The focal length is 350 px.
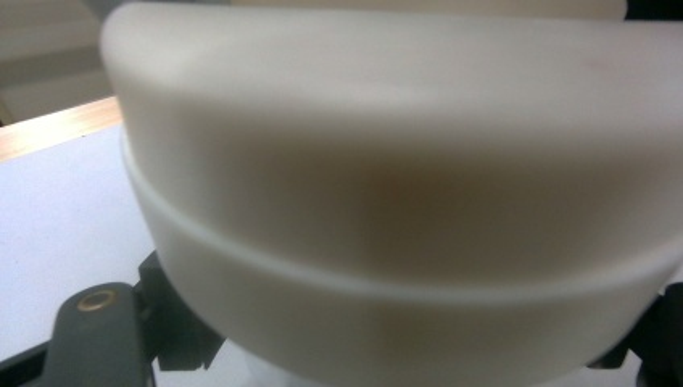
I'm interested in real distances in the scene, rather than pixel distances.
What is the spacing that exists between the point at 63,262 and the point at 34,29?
1.30 m

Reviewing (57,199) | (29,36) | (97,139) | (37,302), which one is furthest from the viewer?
(29,36)

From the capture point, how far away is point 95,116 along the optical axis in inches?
11.97

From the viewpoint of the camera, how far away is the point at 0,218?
0.17 m

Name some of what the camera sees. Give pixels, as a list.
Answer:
- white container (387, 200)

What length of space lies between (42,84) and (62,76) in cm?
5.9

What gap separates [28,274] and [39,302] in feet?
0.06

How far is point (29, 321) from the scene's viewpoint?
5.17 inches

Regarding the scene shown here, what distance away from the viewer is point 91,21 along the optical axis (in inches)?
44.69

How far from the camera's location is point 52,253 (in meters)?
0.16

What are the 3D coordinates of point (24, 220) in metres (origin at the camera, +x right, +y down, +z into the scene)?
(-0.157, 0.013, 0.172)

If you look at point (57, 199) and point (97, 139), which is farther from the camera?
point (97, 139)

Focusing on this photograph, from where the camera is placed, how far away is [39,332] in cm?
12.8

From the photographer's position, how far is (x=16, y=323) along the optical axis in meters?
0.13

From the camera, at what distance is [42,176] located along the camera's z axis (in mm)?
200

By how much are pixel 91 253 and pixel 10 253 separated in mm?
34

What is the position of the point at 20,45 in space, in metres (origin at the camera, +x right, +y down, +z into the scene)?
(-0.949, -0.436, 1.027)
